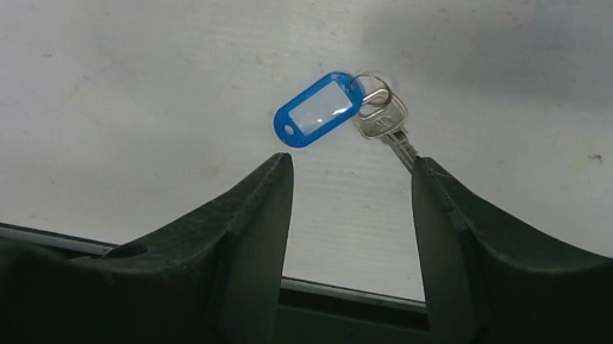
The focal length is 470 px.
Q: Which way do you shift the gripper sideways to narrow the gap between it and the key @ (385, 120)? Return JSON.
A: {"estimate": "right"}
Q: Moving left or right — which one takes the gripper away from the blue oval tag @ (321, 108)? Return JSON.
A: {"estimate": "right"}
